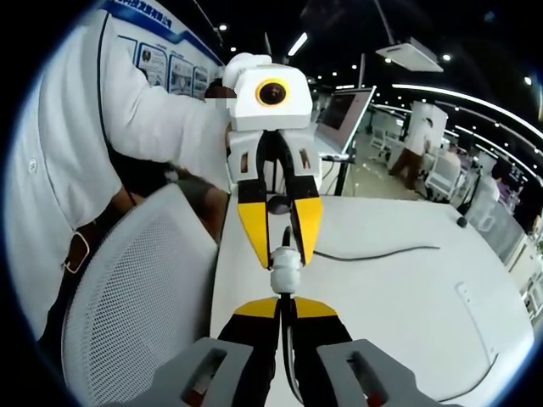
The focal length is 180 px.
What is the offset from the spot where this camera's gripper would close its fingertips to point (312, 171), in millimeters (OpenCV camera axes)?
(27, -98, 35)

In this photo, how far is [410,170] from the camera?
2695mm

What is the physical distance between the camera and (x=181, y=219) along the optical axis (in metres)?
0.280

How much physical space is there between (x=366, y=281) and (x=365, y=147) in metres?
4.641

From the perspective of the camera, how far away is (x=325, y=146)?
583 mm

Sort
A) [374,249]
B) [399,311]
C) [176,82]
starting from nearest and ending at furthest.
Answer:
1. [399,311]
2. [374,249]
3. [176,82]

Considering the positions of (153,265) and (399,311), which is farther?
(399,311)

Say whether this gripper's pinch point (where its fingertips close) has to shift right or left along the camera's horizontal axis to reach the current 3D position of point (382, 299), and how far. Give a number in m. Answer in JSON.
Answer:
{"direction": "right", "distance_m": 0.193}

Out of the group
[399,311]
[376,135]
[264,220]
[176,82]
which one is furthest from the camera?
[376,135]

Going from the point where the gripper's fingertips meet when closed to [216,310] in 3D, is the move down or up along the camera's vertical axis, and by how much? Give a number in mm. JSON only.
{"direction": "down", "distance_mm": 95}

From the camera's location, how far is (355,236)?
16.80 inches

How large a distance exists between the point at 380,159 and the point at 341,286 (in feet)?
14.301

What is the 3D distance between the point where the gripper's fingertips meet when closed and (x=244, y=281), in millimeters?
196

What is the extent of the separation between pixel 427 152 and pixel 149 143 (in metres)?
3.688

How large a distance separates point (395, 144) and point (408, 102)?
173.7cm

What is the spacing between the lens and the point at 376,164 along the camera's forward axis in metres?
3.661

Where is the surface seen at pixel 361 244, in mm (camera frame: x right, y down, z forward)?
(200, 81, 403)

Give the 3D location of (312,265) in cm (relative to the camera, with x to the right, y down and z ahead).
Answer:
(6.7, 10.8, 34.2)

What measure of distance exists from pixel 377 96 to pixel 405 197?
11.392 ft

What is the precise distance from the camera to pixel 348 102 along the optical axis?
1.737 feet

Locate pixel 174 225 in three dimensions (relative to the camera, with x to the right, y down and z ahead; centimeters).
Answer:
(-17.2, 2.2, 26.1)

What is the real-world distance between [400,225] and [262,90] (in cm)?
56.5

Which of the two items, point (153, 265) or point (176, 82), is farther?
point (176, 82)

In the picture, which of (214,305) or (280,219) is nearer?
(214,305)

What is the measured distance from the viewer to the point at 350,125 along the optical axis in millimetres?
486

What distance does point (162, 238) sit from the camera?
23.2cm

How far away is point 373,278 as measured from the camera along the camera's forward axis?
0.318 m
